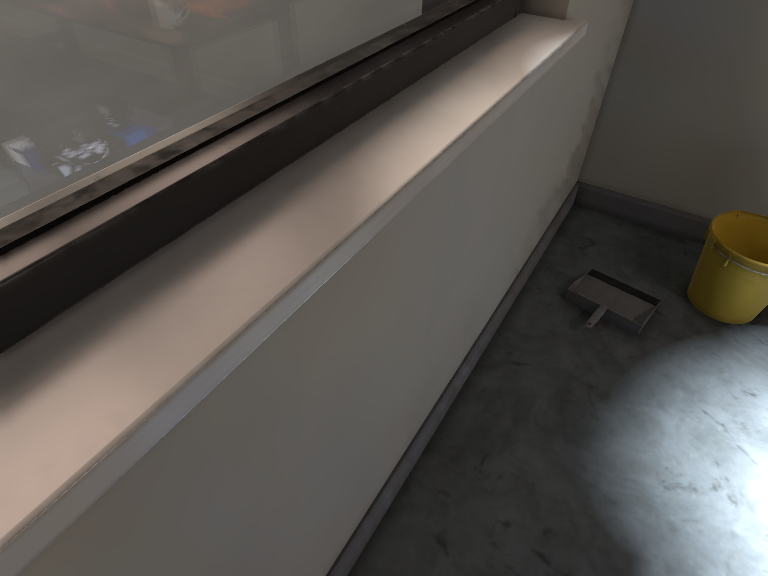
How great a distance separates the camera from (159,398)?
13.11 inches

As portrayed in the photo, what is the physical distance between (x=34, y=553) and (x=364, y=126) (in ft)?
1.710

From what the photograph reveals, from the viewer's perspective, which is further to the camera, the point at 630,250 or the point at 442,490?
the point at 630,250

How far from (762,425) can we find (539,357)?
0.586 metres

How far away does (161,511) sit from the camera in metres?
0.440

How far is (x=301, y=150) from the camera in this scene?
1.851 feet

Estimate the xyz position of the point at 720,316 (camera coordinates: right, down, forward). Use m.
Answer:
(1.066, 0.090, 1.623)

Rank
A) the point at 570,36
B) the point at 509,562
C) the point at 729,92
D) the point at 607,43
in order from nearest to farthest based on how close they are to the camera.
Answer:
the point at 570,36, the point at 509,562, the point at 607,43, the point at 729,92

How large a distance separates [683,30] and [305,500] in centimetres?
176.3

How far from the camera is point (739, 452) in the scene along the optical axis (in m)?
1.294

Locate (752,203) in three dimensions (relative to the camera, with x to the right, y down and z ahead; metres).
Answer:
(1.284, -0.294, 1.785)

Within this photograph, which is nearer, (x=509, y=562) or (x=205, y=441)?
(x=205, y=441)

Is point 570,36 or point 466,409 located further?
point 466,409

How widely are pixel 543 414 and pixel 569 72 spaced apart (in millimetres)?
858

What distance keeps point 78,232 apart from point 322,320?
0.259 meters

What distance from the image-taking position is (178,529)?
1.552ft

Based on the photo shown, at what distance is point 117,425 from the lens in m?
0.318

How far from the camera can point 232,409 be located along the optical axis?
47.8cm

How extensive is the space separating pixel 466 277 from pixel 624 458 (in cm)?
65.1

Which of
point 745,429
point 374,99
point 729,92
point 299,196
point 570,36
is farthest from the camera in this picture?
point 729,92

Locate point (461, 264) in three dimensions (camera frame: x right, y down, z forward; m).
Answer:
(0.151, -0.046, 0.996)

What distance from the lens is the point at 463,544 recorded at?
1115 mm

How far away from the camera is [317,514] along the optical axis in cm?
79.9
